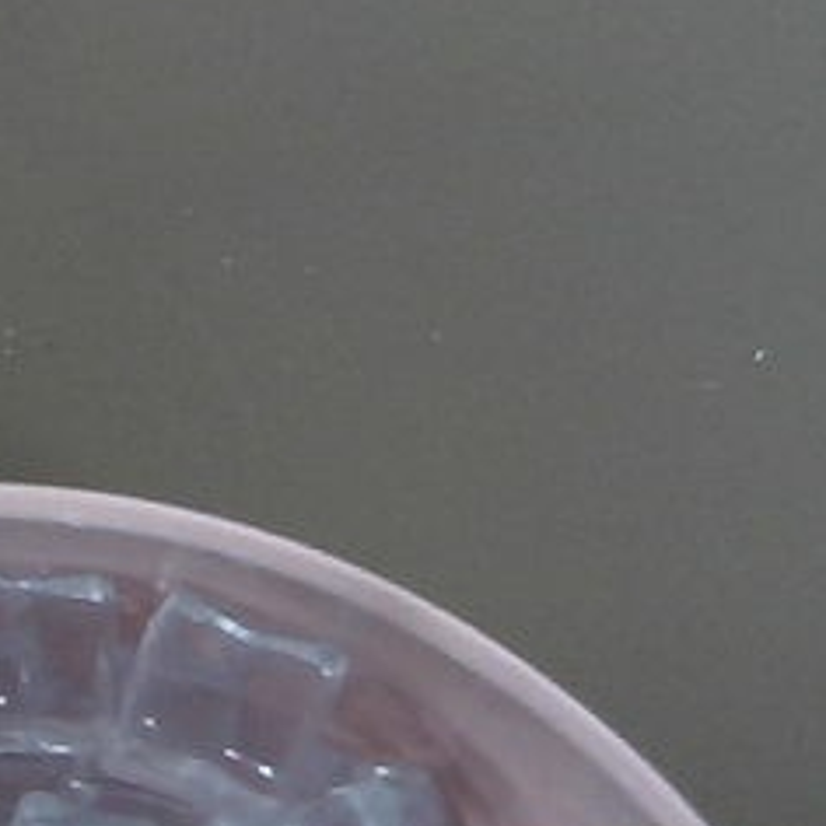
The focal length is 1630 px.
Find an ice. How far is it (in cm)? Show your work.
Pixel: (19, 659)
Edge pixels: (15, 749), (19, 577)
Span in the image = √((19 - 15)² + (749 - 577)²) = 172 px
True span ≈ 2.2 cm
Distance from the camera = focal length × true span / span in the image = 1630 × 2.2 / 172 = 20.8 cm
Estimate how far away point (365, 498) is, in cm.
26.4
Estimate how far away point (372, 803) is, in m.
0.203
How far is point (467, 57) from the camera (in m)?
0.270
